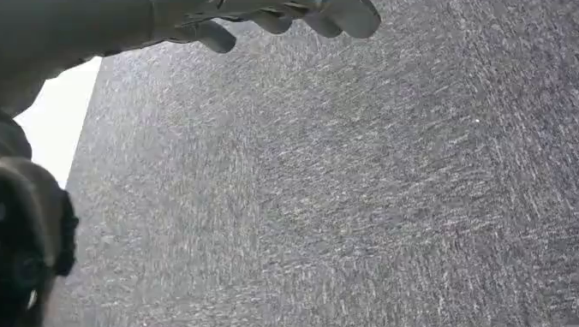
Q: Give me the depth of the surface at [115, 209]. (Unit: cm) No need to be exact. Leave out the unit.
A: 124
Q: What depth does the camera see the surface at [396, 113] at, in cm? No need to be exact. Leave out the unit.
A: 69
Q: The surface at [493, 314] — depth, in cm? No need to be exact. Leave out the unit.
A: 49
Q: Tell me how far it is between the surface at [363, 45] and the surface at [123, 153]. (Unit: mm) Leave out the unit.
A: 951
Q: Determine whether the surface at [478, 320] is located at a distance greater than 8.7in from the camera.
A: yes
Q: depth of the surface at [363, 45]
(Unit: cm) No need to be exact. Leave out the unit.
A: 80
